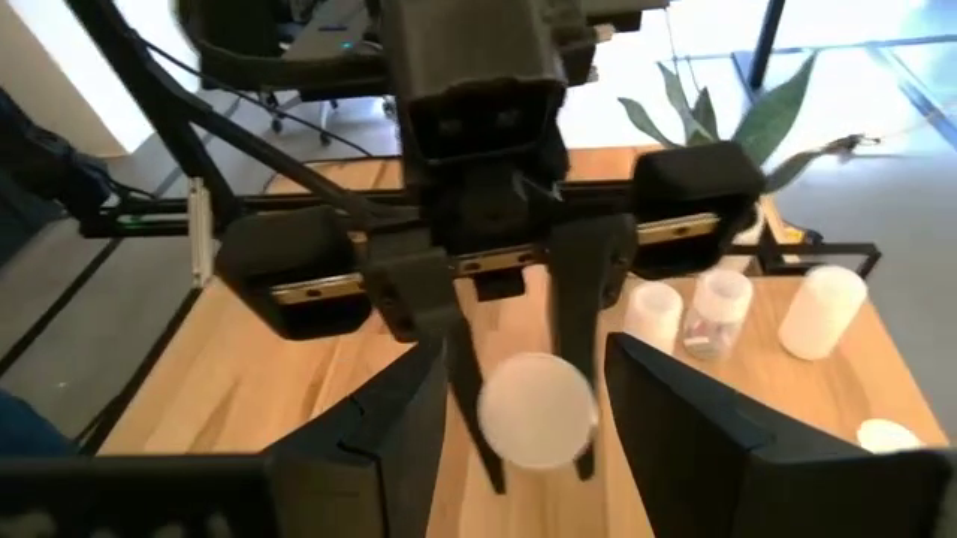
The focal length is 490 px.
Q1. camera to the white cap at (536, 398) distance pls
Give it in m. A rough figure will do.
A1. Looks like 0.11 meters.

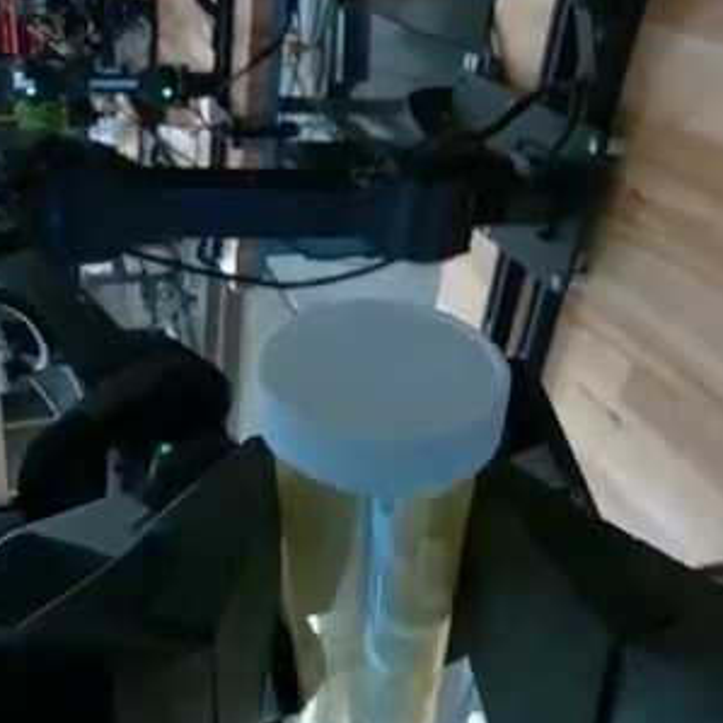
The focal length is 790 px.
Q2. camera to the white cap distance pls
Give it in m. A rough figure will do.
A2. Looks like 0.09 meters.

